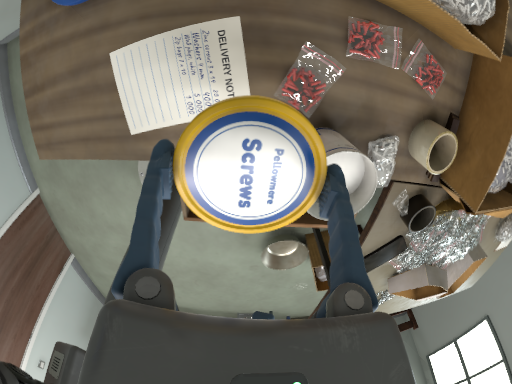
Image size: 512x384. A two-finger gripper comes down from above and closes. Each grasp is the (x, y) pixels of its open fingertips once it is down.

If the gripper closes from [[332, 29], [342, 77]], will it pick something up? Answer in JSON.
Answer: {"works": false, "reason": "misses"}

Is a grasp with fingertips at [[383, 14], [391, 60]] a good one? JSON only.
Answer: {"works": false, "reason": "misses"}

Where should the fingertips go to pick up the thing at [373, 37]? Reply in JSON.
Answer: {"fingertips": [[351, 60], [378, 21]]}

